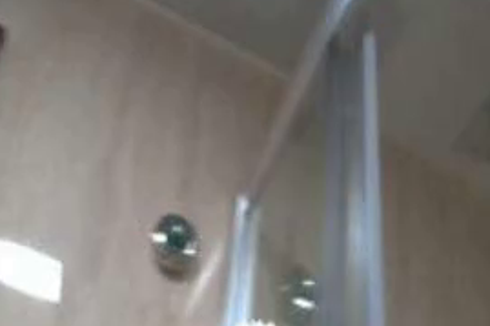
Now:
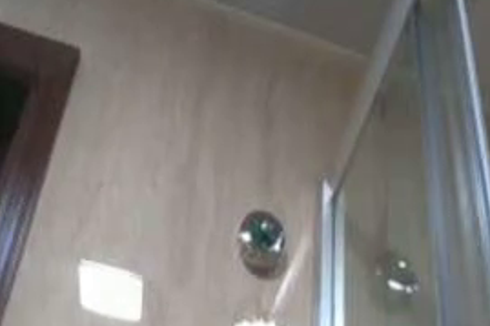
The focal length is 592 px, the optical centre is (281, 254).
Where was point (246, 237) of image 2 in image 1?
[160, 238]
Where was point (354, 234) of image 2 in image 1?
[265, 248]
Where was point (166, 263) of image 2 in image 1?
[78, 255]
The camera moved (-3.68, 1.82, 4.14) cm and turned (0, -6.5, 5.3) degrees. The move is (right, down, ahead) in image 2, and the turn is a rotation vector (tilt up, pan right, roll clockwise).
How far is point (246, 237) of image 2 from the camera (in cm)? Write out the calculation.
Same point in image 1: (160, 238)
Lens distortion: small
With the camera's turn undone = (160, 238) rotated by (0, 6.5, -5.3) degrees = (228, 246)
Parallax in x = 228 - 246 = -18 px
Pixels from centre = 228 - 281 = -53 px
Depth = (focal length * move right - pixels from centre * move ahead) / parallax = (592 * (-3.68) - (-53) * 4.14) / (-18) = (-2178.56 - (-219.42)) / (-18) = -1959.14 / (-18) = 108.8 cm
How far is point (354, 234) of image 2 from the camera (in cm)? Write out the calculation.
Same point in image 1: (265, 248)
Lens distortion: small
With the camera's turn undone = (265, 248) rotated by (0, 6.5, -5.3) degrees = (332, 246)
Parallax in x = 332 - 354 = -22 px
Pixels from centre = 332 - 281 = 51 px
Depth = (focal length * move right - pixels from centre * move ahead) / parallax = (592 * (-3.68) - 51 * 4.14) / (-22) = (-2178.56 - 211.14) / (-22) = -2389.7 / (-22) = 108.6 cm
